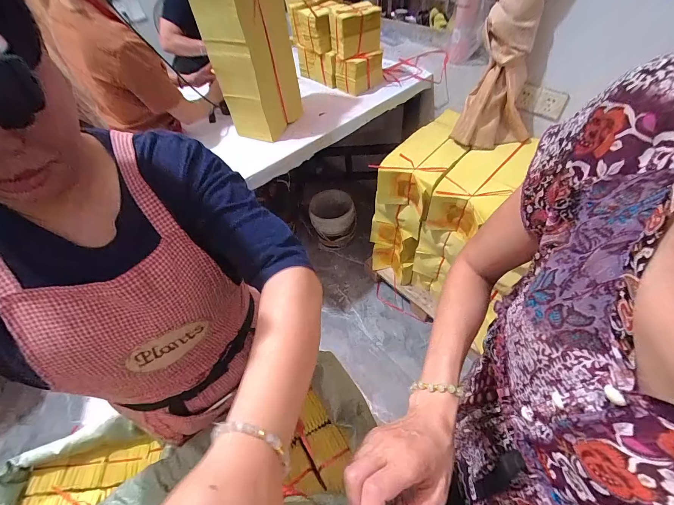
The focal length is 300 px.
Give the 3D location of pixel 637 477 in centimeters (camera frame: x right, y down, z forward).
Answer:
(17.9, 13.5, 17.9)

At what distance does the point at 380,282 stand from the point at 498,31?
110.3 centimetres

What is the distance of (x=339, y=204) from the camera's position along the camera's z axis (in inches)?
71.30

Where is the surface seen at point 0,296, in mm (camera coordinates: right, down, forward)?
(-356, 47, 317)

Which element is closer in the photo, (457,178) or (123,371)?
(123,371)

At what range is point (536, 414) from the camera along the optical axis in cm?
27.2

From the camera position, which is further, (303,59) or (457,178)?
(303,59)

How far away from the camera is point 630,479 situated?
0.595ft

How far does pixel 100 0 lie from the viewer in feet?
2.768

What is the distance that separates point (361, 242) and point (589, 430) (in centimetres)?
154.8

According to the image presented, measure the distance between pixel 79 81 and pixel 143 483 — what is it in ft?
3.759

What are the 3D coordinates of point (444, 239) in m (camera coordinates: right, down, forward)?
(0.402, -0.047, 1.115)

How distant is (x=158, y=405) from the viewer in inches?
19.30

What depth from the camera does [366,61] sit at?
1.146m

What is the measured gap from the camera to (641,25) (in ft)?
2.754

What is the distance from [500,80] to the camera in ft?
3.113

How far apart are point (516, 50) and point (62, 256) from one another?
1174 mm

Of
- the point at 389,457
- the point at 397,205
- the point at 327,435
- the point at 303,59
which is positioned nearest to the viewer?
the point at 389,457

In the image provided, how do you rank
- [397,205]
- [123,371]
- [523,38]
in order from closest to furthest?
[123,371] → [523,38] → [397,205]

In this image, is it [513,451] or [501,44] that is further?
[501,44]

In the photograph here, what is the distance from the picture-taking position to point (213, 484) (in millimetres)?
164

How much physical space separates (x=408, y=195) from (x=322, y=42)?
670 mm

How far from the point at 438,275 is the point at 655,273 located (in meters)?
1.127
